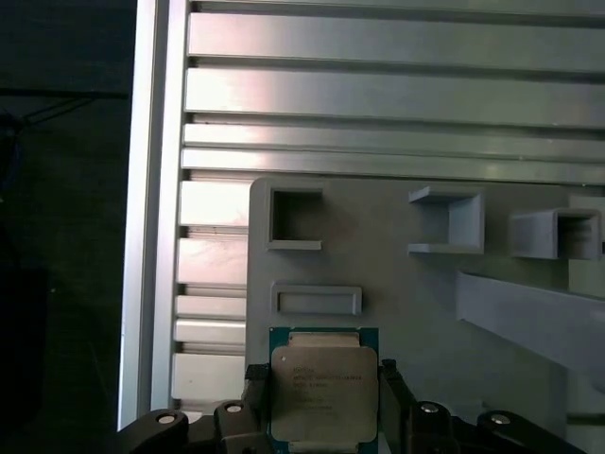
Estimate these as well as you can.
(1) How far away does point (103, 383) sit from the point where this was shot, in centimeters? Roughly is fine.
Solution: Around 109 cm.
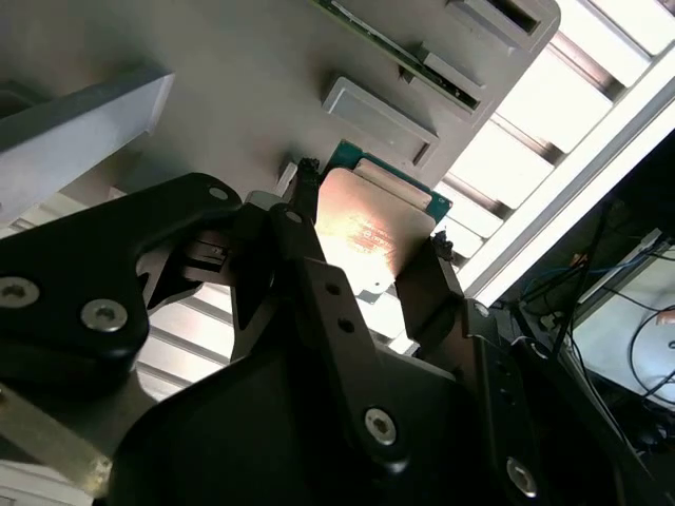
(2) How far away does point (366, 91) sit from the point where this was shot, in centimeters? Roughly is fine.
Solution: Around 20 cm.
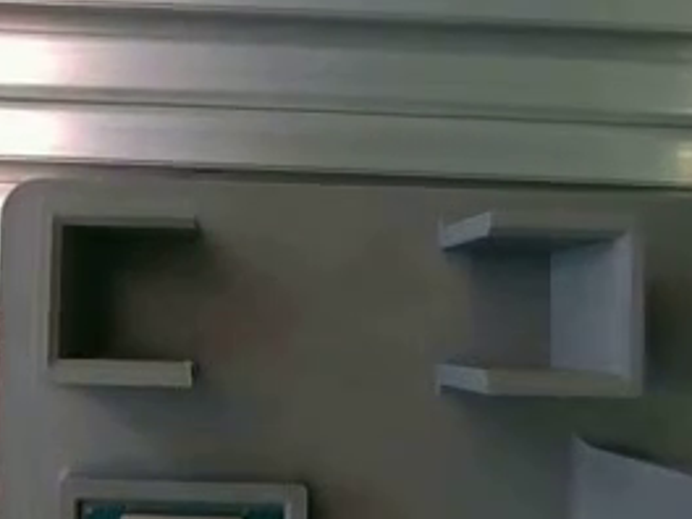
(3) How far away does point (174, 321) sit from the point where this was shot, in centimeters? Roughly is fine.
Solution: Around 25 cm.
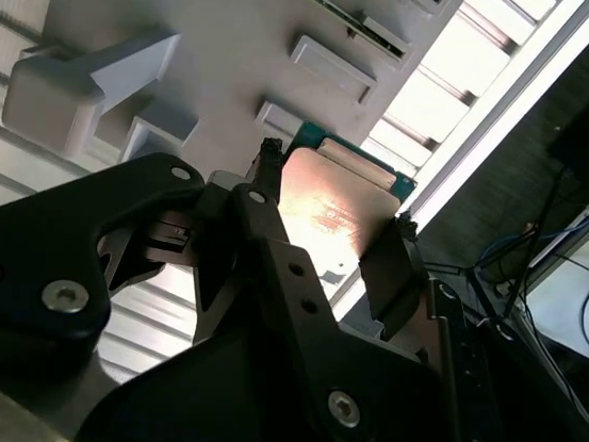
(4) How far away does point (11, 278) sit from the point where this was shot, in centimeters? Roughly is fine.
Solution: Around 6 cm.
